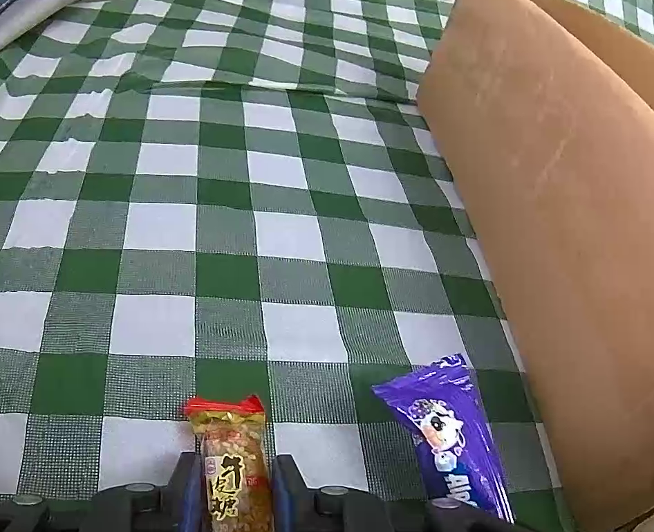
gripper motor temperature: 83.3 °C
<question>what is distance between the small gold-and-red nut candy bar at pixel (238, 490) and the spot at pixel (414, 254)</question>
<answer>approx. 16.7 centimeters</answer>
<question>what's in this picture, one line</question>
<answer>A dark gripper at a gold and red snack packet, with a purple packet and a cardboard box nearby on a green checkered cloth.</answer>
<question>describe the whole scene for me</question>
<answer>A green and white checkered cloth covers the surface, with a brown cardboard box on the right. Near the bottom, a gold and red snack packet sits between the dark gripper's fingers, and a purple packet with a cartoon character lies to its right.</answer>
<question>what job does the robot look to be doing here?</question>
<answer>It looks like it's picking up packaged snacks, possibly to put them in the cardboard box.</answer>
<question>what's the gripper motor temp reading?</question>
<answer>The gripper motor is reading 83.3 °C.</answer>
